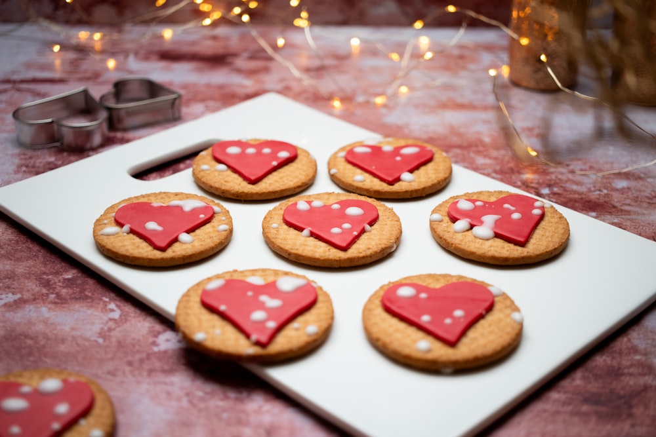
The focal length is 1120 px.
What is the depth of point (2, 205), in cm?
53.9
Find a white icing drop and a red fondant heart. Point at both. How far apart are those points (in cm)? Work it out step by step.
White icing drop: at (187, 204), depth: about 52.7 cm
Red fondant heart: at (260, 304), depth: about 46.2 cm
Offset across the image: about 5.6 cm
Depth offset = 52.7 - 46.2 = 6.5 cm
Total distance = sqrt(offset across the image^2 + depth offset^2) = sqrt(5.6^2 + 6.5^2) = 8.6 cm
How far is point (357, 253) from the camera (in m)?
0.499
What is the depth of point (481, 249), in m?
0.504
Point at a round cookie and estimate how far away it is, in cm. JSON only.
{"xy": [258, 316], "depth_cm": 45.4}
